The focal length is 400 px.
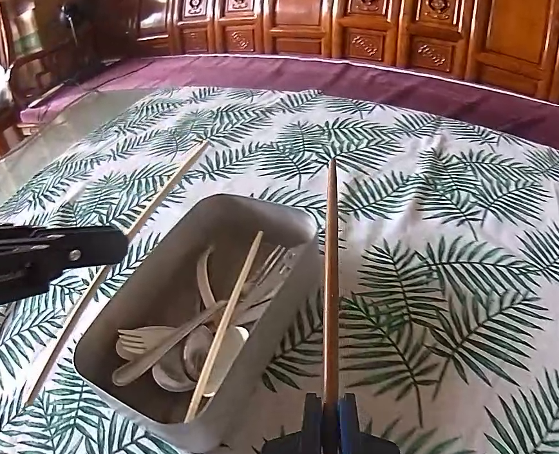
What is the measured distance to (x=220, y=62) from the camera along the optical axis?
4.343ft

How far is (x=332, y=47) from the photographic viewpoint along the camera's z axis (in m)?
1.25

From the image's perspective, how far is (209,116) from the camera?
0.66 m

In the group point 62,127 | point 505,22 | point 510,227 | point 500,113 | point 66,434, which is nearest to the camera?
point 66,434

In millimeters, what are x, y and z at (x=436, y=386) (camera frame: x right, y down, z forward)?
(115, 114, 256)

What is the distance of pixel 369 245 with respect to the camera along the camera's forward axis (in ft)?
1.24

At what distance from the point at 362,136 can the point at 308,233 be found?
10.75 inches

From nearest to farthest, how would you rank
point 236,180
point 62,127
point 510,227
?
point 510,227
point 236,180
point 62,127

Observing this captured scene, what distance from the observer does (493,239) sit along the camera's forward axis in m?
0.37

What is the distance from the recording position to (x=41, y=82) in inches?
58.17

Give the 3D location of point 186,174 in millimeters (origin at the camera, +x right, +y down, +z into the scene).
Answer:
(-124, -72, 518)

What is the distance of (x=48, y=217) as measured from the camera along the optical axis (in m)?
0.50

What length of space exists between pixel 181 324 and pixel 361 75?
968mm

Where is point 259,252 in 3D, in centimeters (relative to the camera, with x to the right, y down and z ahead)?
(-1.8, 2.3, 35.5)

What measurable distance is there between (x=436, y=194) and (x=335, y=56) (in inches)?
39.15

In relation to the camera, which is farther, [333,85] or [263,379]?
[333,85]

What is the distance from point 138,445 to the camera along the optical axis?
246 millimetres

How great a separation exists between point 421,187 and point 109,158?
47.1 centimetres

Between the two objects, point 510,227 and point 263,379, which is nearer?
point 263,379

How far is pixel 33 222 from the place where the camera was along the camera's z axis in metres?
0.50

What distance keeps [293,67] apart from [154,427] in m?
1.16

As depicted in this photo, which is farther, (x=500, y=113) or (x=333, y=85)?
(x=333, y=85)

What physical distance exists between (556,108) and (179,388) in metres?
1.16
